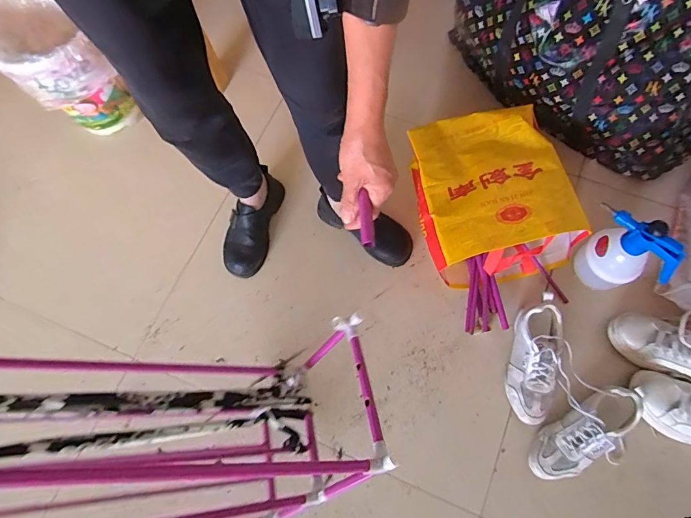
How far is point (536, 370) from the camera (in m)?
0.846
